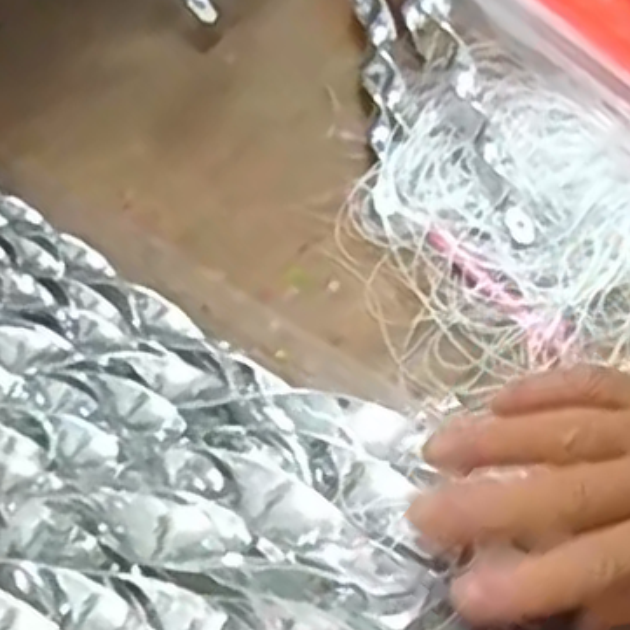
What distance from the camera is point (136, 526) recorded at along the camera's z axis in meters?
0.36

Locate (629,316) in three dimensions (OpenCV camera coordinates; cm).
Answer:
(13.0, 0.0, 42.3)

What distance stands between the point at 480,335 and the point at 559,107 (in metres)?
0.12

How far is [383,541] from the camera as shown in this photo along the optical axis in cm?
34.8

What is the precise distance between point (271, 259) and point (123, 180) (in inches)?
3.41

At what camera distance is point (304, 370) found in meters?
0.43

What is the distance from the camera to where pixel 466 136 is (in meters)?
0.49

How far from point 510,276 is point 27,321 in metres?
0.19

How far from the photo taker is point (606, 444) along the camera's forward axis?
33.4 cm

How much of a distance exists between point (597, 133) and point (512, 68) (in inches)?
2.49

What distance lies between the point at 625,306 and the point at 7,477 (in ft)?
0.81

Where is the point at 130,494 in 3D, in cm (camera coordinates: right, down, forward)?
(-6.2, 6.2, 37.1)

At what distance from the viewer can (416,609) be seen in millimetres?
336

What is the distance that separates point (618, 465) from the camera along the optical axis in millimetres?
329

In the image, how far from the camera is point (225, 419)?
39.3 centimetres

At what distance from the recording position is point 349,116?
516 mm

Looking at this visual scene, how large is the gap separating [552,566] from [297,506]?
8.8 centimetres

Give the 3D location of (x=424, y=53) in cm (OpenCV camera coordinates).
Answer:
(5.6, -12.9, 53.3)
